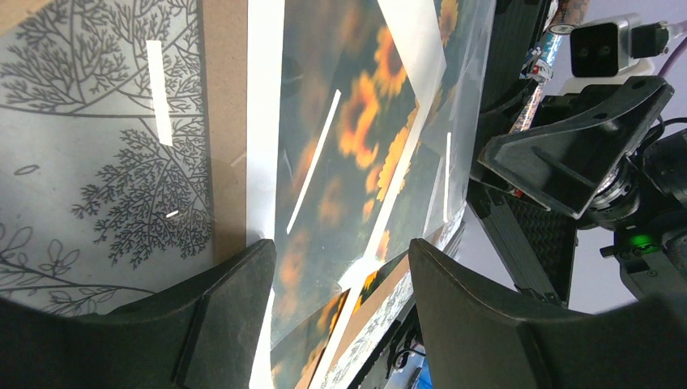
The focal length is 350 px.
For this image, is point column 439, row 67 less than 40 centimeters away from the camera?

yes

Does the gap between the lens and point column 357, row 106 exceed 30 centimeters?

no

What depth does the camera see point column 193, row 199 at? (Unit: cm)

11.2 centimeters

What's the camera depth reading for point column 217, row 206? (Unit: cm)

12.1 centimeters

